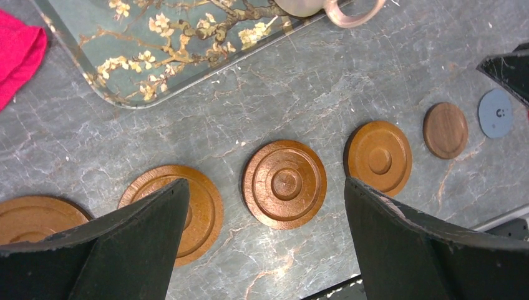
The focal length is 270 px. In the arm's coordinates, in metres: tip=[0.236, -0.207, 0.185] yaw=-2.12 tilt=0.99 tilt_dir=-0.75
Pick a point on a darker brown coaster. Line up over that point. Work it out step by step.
Darker brown coaster: pixel (285, 176)
Going straight down, the gripper lands at: (221, 178)
Gap right in the image ~ 0.077 m
Gap up in the image ~ 0.001 m
Image right, in the arm's axes = (cos(yaw), sin(yaw)) = (cos(-2.12), sin(-2.12)) = (-0.522, -0.853)
Image up, in the arm's axes = (-sin(yaw), cos(yaw)) = (0.853, -0.522)
Move = gap right * image right + gap up * image up = 0.077 * (-0.522, -0.853) + 0.001 * (0.853, -0.522) = (-0.039, -0.066) m
Target = tip + move = (0.236, -0.207) + (-0.039, -0.066) = (0.197, -0.273) m
Distance to move = sqrt((-0.039)**2 + (-0.066)**2) = 0.077 m
Already lined up (within 0.02 m)? 0.077 >= 0.02, so no
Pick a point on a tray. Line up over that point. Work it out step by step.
Tray: pixel (148, 46)
Going straight down, the gripper lands at: (221, 178)
Gap right in the image ~ -0.083 m
Gap up in the image ~ 0.143 m
Image right, in the arm's axes = (cos(yaw), sin(yaw)) = (cos(-2.12), sin(-2.12)) = (-0.522, -0.853)
Image up, in the arm's axes = (-sin(yaw), cos(yaw)) = (0.853, -0.522)
Move = gap right * image right + gap up * image up = -0.083 * (-0.522, -0.853) + 0.143 * (0.853, -0.522) = (0.165, -0.004) m
Target = tip + move = (0.236, -0.207) + (0.165, -0.004) = (0.401, -0.211) m
Distance to move = sqrt(0.165**2 + (-0.004)**2) = 0.165 m
Already lined up (within 0.02 m)? 0.165 >= 0.02, so no
